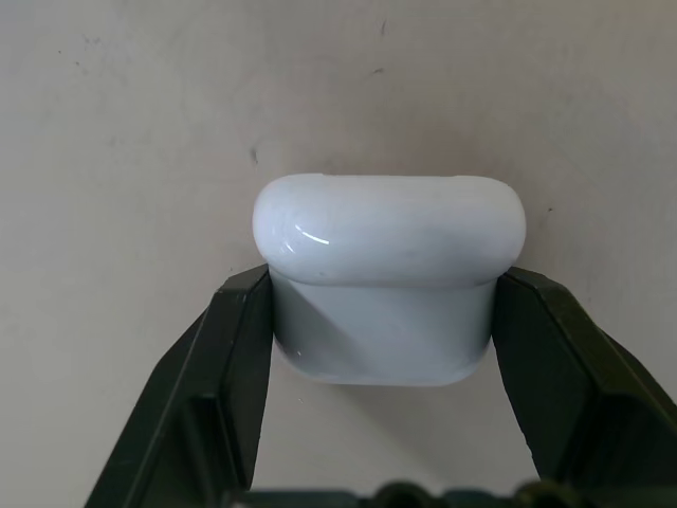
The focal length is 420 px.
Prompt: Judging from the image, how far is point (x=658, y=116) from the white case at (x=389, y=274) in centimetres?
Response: 7.3 centimeters

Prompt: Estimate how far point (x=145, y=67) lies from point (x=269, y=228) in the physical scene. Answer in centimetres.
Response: 5.5 centimeters

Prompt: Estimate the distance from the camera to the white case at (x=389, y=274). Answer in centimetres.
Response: 7.8 centimeters

